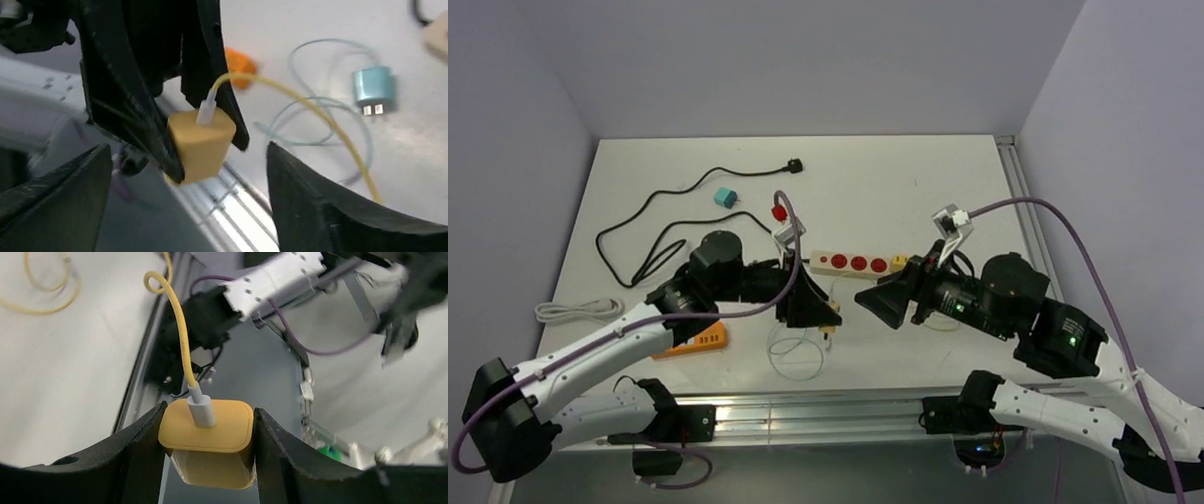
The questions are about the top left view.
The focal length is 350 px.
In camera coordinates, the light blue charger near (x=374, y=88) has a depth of 41.1 cm.
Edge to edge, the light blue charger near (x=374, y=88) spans 4.9 cm.
